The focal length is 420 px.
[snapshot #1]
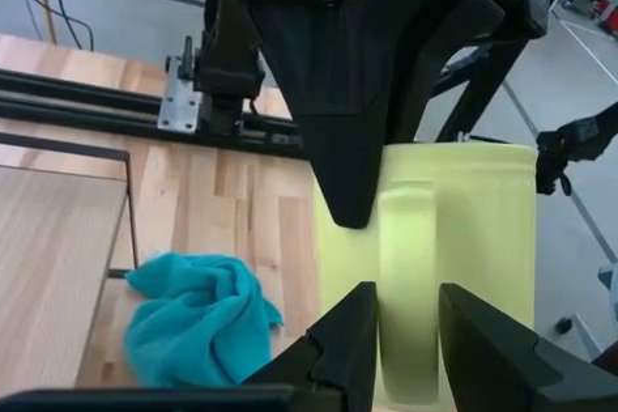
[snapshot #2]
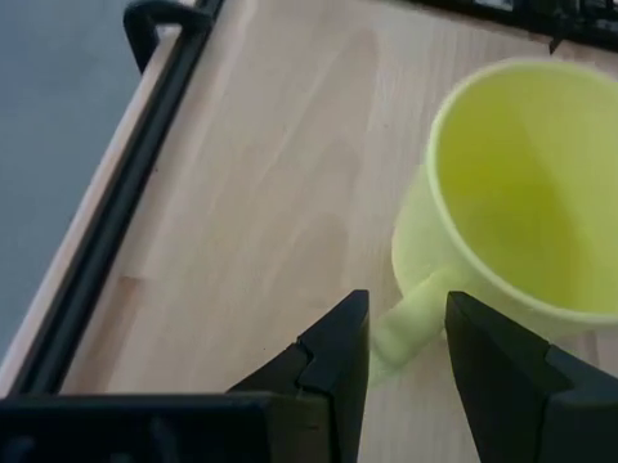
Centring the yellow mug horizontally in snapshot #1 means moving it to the left.
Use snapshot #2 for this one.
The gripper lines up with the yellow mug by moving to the right.
